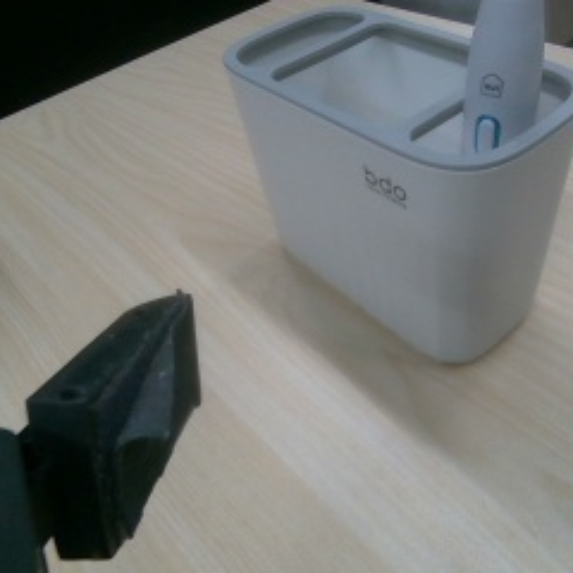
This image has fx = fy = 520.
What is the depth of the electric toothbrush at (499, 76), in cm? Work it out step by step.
Actual span ~ 2.2 cm
Edge pixels: (469, 73), (540, 81)
Span in the image = sqrt((540 - 469)**2 + (81 - 73)**2) = 71 px
Depth = focal length * actual span / span in the image = 520 * 2.2 / 71 = 16.1 cm
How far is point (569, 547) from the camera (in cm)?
18.4
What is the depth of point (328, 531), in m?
0.197
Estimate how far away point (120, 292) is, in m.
0.298
